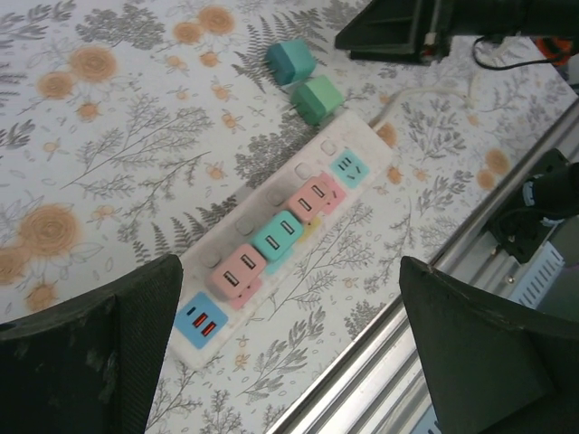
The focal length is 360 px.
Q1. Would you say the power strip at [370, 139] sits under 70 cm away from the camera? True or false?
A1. True.

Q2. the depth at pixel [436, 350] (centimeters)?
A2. About 10.9 cm.

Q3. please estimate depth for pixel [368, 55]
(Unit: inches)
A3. About 14.8 in.

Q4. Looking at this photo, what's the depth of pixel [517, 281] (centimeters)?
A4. About 43.7 cm.

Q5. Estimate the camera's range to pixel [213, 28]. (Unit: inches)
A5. About 16.0 in.

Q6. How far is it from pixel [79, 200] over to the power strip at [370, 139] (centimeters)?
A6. About 29.6 cm.

